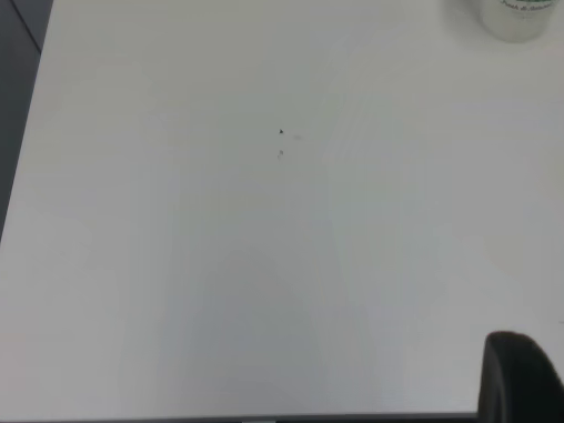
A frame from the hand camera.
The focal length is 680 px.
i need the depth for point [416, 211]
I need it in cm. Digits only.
52.4

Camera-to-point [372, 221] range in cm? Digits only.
52.2

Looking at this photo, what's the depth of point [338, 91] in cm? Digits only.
58.6

